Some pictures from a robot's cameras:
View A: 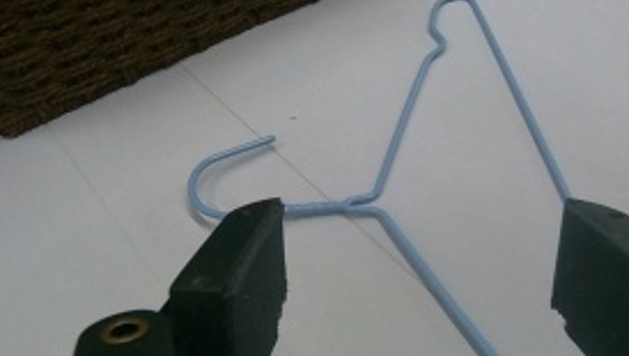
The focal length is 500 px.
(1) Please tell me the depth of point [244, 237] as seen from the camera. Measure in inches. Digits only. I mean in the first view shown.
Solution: 3.5
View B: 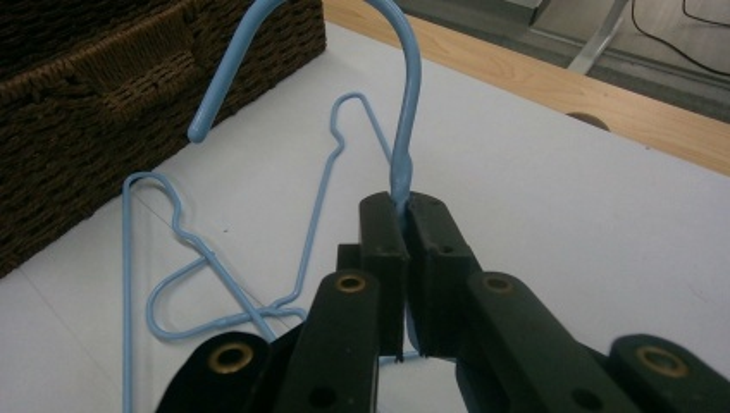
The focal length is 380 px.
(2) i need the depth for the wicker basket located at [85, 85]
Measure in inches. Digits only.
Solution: 9.7
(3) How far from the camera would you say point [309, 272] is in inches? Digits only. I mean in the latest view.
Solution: 10.5
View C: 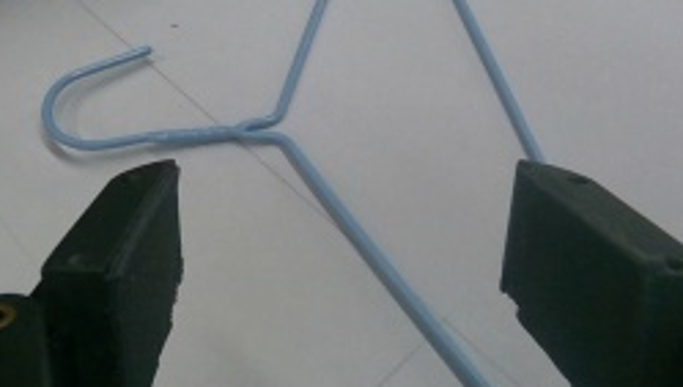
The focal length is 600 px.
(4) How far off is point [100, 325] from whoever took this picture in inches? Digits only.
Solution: 2.8
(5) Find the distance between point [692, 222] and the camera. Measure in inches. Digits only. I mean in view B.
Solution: 11.0
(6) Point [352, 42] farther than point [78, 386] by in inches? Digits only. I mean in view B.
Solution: 7.8
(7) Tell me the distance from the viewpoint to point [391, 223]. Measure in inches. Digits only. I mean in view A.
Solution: 9.9
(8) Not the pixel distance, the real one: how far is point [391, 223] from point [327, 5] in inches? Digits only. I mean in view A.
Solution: 8.4
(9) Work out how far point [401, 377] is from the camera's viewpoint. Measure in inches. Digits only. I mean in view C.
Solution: 7.7
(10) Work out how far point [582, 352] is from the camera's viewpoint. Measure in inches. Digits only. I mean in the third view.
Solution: 3.4
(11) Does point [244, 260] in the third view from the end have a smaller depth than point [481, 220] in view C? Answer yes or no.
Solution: yes
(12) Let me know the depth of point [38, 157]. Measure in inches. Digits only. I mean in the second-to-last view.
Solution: 9.9
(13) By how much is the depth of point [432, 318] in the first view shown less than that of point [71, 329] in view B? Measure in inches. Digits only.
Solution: 1.3
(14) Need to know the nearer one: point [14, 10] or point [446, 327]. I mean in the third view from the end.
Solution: point [446, 327]
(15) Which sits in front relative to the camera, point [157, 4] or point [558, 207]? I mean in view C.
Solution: point [558, 207]
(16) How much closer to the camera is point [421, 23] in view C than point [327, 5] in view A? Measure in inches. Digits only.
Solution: 4.1
